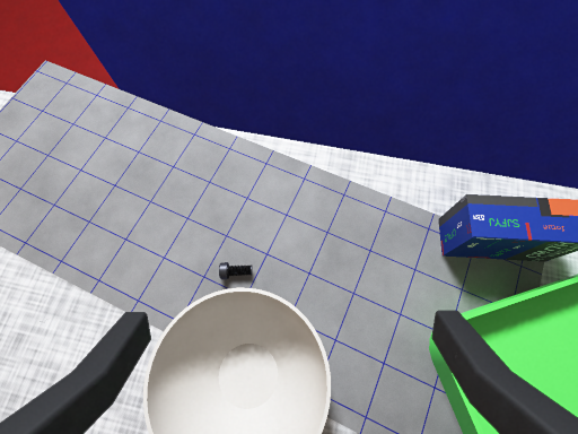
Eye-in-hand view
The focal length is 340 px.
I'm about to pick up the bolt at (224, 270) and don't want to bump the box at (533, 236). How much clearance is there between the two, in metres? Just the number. 0.180
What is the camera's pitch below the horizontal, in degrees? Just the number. 69
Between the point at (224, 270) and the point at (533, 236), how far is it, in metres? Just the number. 0.255
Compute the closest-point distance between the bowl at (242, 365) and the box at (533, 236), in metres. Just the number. 0.143
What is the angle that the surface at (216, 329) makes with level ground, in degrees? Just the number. 49
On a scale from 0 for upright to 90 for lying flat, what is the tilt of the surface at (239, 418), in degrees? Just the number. 51
